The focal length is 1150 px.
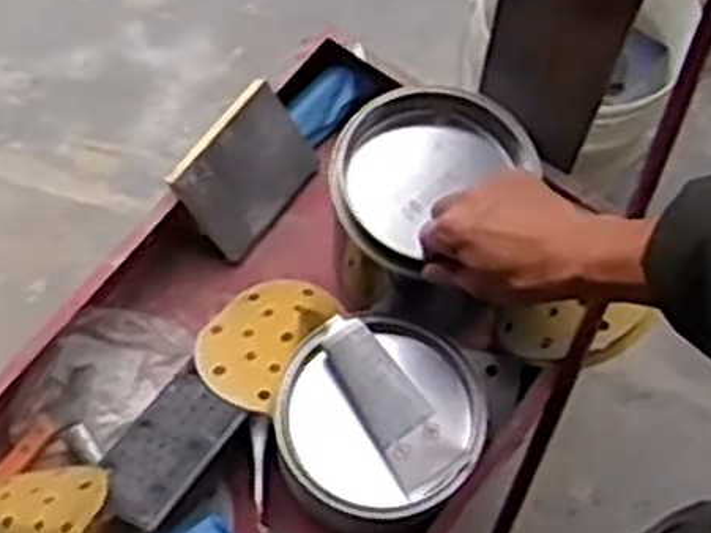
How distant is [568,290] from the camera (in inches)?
27.34

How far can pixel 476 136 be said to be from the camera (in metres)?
0.863

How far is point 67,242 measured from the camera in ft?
5.398

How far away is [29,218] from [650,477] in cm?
94.8

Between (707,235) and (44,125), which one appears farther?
(44,125)

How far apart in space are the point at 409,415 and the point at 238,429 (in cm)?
13.8

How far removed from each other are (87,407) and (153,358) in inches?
2.52

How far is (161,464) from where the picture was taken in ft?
2.711

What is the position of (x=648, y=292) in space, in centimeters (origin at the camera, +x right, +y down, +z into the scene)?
(16.2, 1.4, 63.4)

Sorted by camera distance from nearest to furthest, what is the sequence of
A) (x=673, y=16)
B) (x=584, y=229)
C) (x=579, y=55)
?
1. (x=584, y=229)
2. (x=579, y=55)
3. (x=673, y=16)

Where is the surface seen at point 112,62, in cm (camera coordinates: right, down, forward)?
(-38.3, -32.3, 181.4)

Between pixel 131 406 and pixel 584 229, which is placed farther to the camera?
pixel 131 406

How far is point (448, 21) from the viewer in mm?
1867

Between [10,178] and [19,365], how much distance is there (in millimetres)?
917

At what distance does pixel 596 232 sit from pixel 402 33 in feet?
4.030

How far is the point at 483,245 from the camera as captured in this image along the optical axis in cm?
71.5

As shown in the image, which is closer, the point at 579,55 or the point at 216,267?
the point at 579,55

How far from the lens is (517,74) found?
89.0 centimetres

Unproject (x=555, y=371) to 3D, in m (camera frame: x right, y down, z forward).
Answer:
(0.151, 0.079, 0.866)

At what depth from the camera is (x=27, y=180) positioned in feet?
5.668

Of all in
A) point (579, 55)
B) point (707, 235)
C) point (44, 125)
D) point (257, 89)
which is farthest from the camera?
point (44, 125)

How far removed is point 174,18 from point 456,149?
3.726 ft

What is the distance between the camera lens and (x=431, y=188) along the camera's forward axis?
84.3 centimetres
